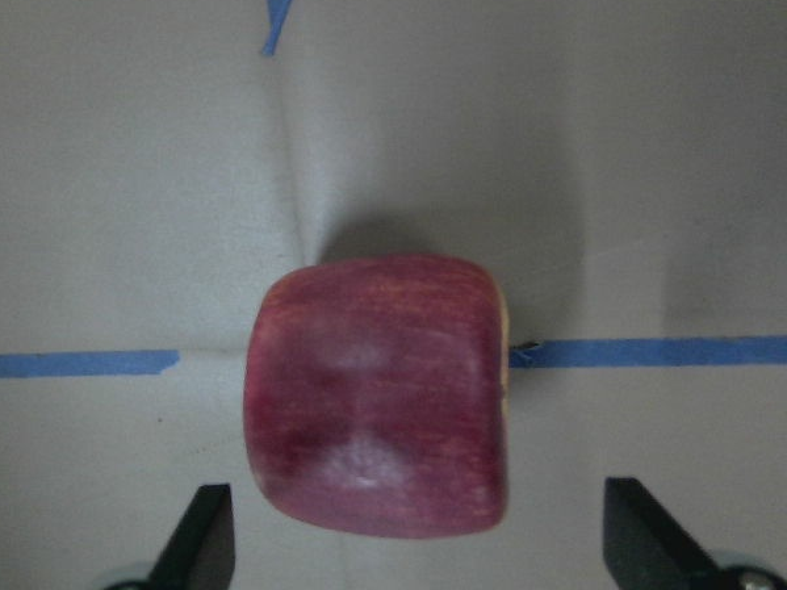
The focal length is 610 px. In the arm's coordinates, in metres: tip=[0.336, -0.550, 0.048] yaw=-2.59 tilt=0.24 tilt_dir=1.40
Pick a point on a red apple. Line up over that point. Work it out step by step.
Red apple: pixel (376, 359)
Where the gripper would land: (414, 494)
Gap right in the image ~ -0.008 m
Gap up in the image ~ 0.042 m
Image right, in the arm's axes = (cos(yaw), sin(yaw)) = (cos(-2.59), sin(-2.59)) = (-0.852, -0.524)
Image up, in the arm's axes = (-sin(yaw), cos(yaw)) = (0.524, -0.852)
Move = gap right * image right + gap up * image up = -0.008 * (-0.852, -0.524) + 0.042 * (0.524, -0.852) = (0.029, -0.032) m
Target = tip + move = (0.336, -0.550) + (0.029, -0.032) = (0.365, -0.582) m
Length of the move = sqrt(0.029**2 + (-0.032)**2) = 0.043 m
Lined up already (within 0.02 m)? 0.043 >= 0.02, so no
